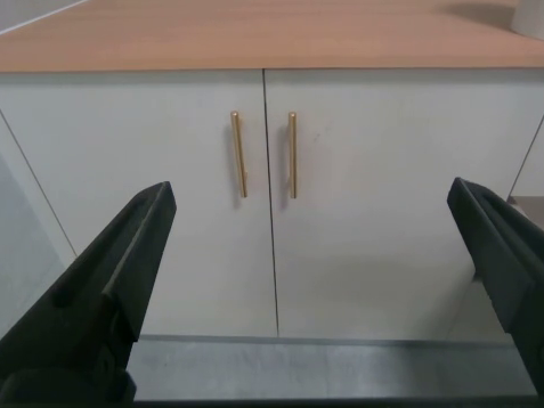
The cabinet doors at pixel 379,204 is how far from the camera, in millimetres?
574
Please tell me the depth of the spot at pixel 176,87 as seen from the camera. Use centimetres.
46.7
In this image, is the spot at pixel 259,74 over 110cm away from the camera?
Nope
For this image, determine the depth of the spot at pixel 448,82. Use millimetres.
444
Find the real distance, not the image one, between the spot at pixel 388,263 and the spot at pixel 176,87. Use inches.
17.9
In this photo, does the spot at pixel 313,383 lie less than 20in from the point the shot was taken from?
Nope
